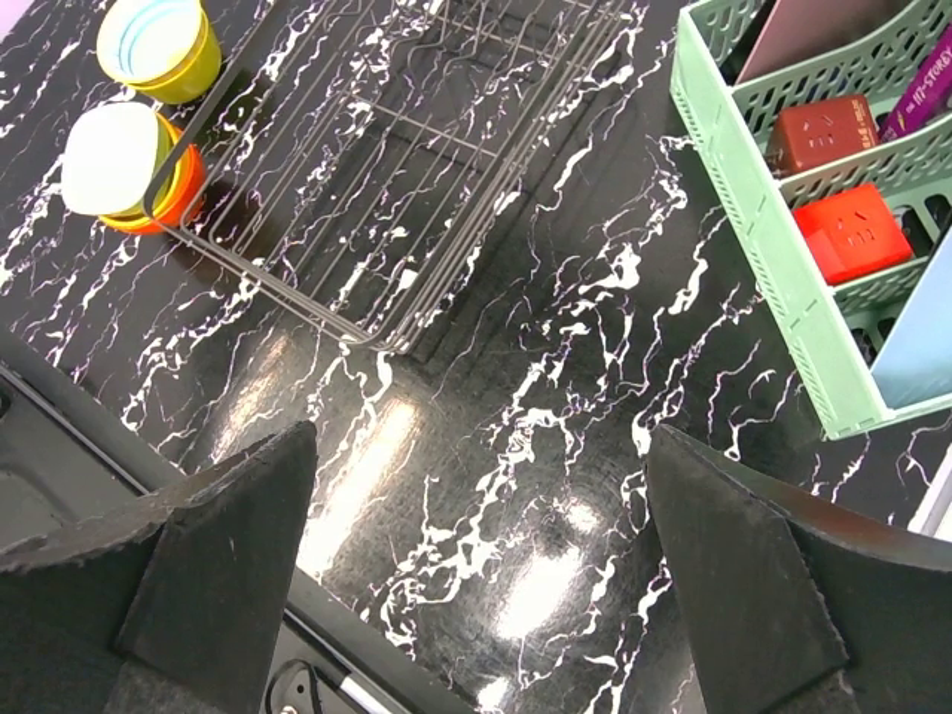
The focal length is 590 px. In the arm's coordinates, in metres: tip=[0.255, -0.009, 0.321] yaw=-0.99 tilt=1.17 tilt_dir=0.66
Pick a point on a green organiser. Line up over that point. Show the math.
Green organiser: pixel (744, 223)
Where the gripper would land: (557, 503)
Gap right in the picture ≈ 0.154 m
Gap up in the picture ≈ 0.205 m
Picture right, in the arm's axes = (cos(yaw), sin(yaw)) = (cos(-0.99), sin(-0.99)) = (0.549, -0.836)
Picture up, in the arm's axes = (-sin(yaw), cos(yaw)) = (0.836, 0.549)
Move = gap right × picture right + gap up × picture up = 0.154 × (0.549, -0.836) + 0.205 × (0.836, 0.549) = (0.256, -0.016) m
Goal = tip + move = (0.255, -0.009) + (0.256, -0.016) = (0.511, -0.025) m
Length of the move = √(0.256² + (-0.016)²) = 0.256 m
Lined up before the move (within 0.02 m)? 0.256 ≥ 0.02, so no
